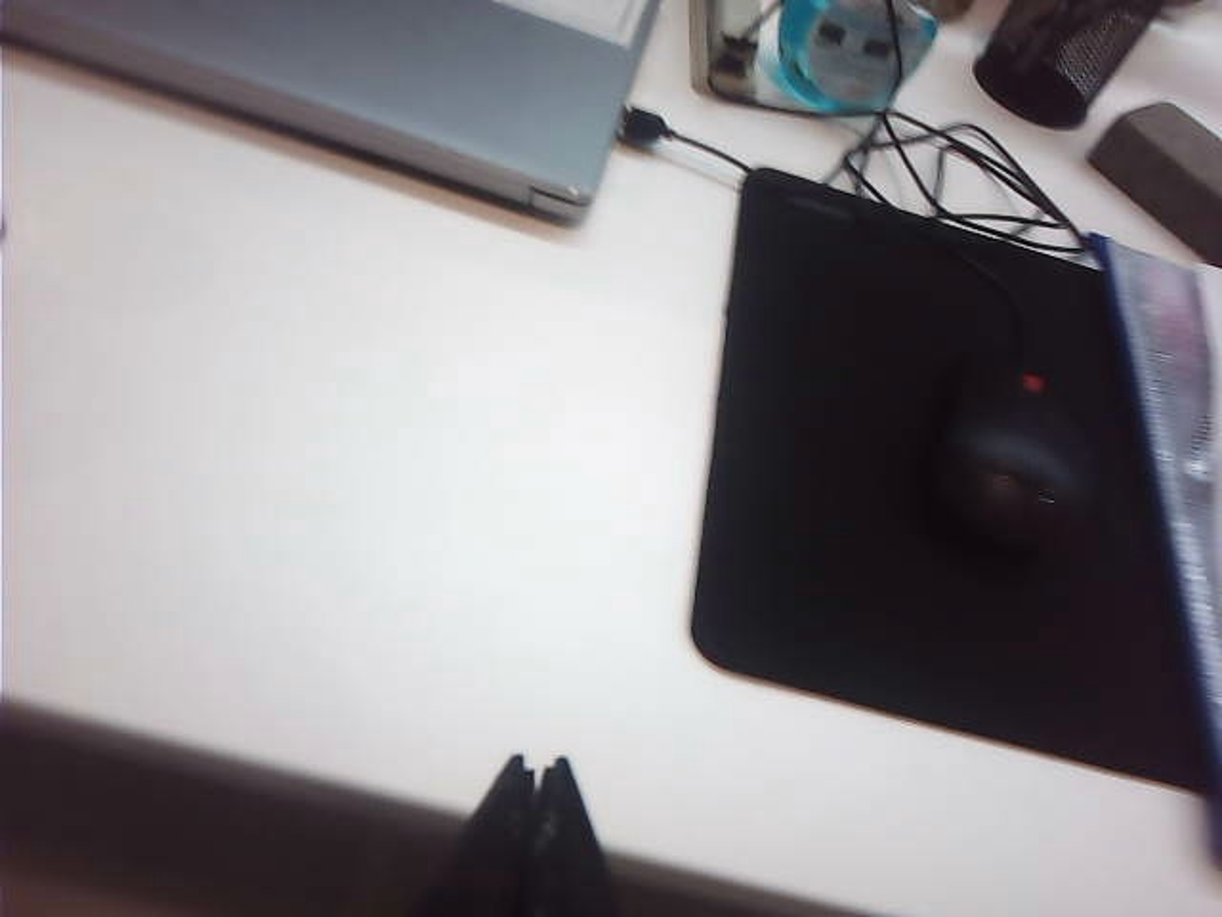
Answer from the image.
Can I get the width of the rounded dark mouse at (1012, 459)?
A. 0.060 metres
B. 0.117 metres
A. 0.060 metres
